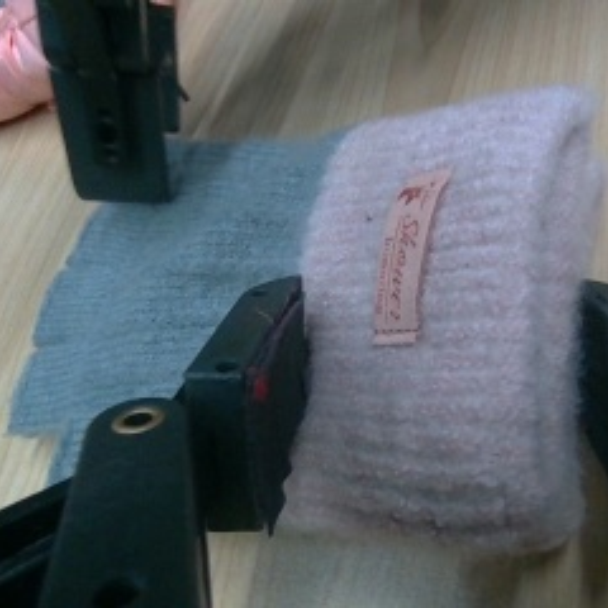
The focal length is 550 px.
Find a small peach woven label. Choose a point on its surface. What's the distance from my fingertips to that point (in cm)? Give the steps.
Where the fingertips would meet: at (434, 341), depth ≈ 11.4 cm
Small peach woven label: at (409, 262), depth ≈ 9.3 cm
Forward = object depth − fingertip depth = 9.3 − 11.4 = -2.1 cm
Right of the fingertips ≈ -0.6 cm
Down from the fingertips ≈ -1.5 cm
Straight-line distance = √(forward² + right² + down²) = √((-2.1)² + (-0.6)² + (-1.5)²) = 2.6 cm
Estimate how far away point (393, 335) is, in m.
0.096
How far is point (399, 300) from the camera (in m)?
0.095
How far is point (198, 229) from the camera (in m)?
0.162
